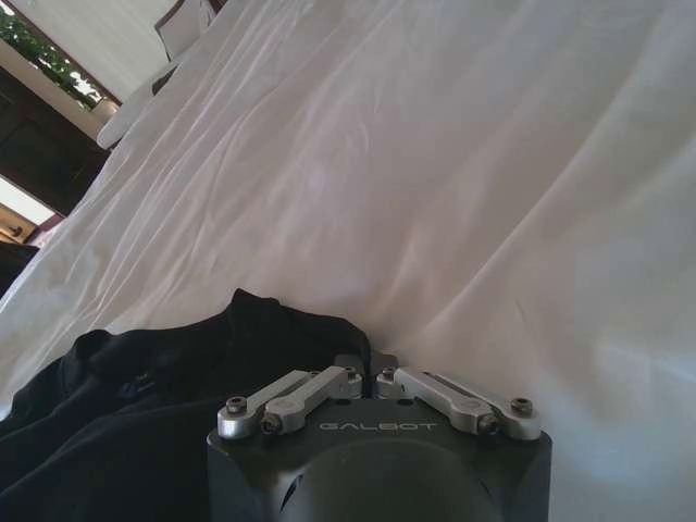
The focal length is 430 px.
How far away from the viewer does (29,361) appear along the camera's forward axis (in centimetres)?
45.7

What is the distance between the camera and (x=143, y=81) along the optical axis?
12.111 ft

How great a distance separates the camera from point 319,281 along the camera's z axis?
0.246 meters

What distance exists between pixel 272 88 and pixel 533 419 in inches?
18.04

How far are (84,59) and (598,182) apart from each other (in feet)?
14.706

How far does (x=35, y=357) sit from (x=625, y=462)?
0.538m

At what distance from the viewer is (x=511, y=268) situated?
0.185 metres

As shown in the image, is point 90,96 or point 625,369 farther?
point 90,96

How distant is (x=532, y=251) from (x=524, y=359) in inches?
1.97

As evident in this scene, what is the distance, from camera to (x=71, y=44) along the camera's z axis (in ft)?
11.525

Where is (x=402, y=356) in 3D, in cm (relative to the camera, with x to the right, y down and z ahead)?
(2.7, 4.1, 19.1)

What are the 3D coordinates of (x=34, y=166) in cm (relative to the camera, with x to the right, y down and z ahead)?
(-294.6, -92.9, 401.9)

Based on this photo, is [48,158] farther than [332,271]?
Yes

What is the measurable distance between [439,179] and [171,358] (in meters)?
0.204

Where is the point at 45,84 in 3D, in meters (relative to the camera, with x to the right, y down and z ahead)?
(-2.948, -1.782, 4.169)

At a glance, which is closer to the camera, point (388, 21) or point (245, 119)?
point (388, 21)

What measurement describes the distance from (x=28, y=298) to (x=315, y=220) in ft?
1.570

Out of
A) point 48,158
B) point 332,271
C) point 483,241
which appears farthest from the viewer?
point 48,158

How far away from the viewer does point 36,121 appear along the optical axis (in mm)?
4070

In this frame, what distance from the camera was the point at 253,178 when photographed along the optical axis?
370mm

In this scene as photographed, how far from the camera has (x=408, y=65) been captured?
0.322 m

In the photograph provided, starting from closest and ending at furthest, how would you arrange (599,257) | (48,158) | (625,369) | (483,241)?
(625,369), (599,257), (483,241), (48,158)

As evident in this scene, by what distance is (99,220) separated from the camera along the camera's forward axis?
59.7 centimetres
